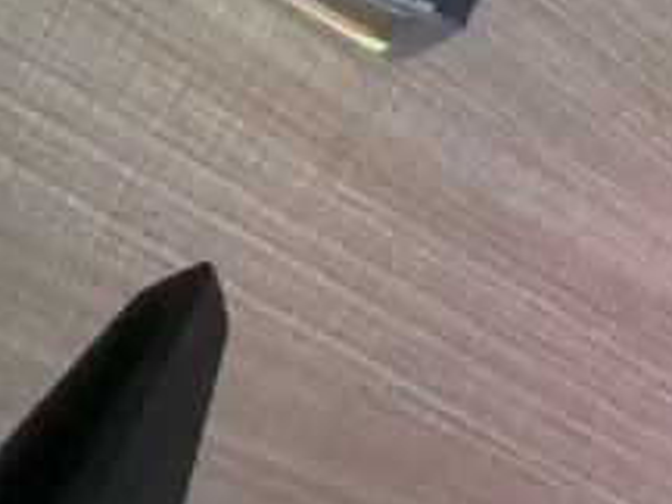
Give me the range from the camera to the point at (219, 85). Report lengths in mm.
265

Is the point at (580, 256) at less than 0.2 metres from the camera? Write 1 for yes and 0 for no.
0

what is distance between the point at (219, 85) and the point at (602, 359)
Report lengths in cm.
12.4

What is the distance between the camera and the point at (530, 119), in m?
0.268

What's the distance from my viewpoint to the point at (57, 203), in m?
0.267

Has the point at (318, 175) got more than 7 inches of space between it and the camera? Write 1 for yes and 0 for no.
1

